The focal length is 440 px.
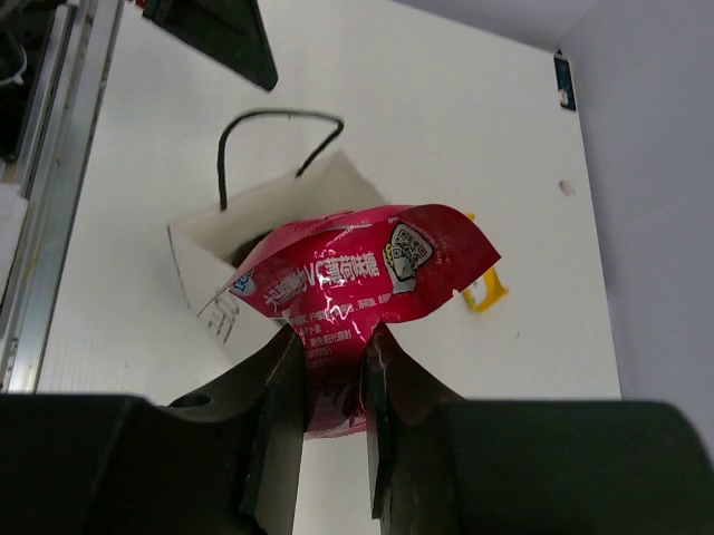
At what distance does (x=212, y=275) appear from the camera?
11.38 inches

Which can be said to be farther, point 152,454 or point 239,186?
point 239,186

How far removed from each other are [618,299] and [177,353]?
604 mm

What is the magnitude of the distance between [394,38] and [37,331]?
0.593m

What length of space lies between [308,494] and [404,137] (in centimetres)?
45.9

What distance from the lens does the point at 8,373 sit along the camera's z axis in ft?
1.267

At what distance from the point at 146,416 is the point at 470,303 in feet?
1.786

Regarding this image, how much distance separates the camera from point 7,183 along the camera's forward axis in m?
0.429

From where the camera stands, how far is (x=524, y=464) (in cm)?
3.1

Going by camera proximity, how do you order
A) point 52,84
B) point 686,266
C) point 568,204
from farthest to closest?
point 568,204 > point 686,266 > point 52,84

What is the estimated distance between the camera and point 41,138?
1.486 ft

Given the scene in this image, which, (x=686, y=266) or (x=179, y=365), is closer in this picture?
(x=179, y=365)

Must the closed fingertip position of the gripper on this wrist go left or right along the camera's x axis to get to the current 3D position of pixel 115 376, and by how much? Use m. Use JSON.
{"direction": "left", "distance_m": 0.224}

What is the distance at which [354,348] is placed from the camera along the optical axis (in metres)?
0.125

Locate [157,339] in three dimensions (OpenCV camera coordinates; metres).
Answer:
(-0.199, 0.065, 0.433)

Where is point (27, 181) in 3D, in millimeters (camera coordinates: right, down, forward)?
(-334, -94, 437)

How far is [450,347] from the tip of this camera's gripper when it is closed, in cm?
41.5

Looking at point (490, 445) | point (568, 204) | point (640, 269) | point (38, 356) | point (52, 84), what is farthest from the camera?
point (568, 204)

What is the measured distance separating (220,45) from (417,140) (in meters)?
0.386

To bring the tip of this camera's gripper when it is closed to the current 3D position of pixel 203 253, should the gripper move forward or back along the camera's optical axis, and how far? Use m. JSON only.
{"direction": "forward", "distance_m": 0.114}

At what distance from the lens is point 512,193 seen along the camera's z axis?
643mm

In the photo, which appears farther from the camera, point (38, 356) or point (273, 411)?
point (38, 356)

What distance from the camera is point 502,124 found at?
67.6 cm

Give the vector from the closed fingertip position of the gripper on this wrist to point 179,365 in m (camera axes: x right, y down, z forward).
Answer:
(-0.171, 0.074, 0.284)

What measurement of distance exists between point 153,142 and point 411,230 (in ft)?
1.483

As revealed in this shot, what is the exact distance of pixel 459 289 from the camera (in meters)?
0.133

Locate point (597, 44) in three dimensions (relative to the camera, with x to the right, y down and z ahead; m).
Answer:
(0.402, -0.386, 0.723)
